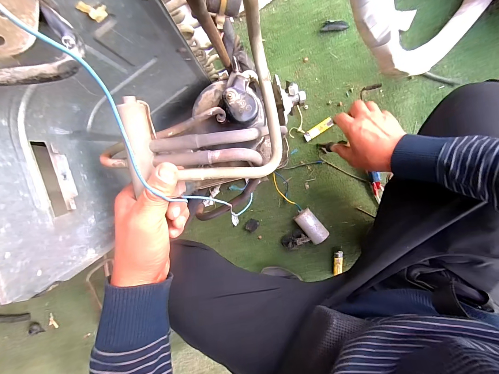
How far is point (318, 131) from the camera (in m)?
0.628
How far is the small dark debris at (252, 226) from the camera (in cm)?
67.6
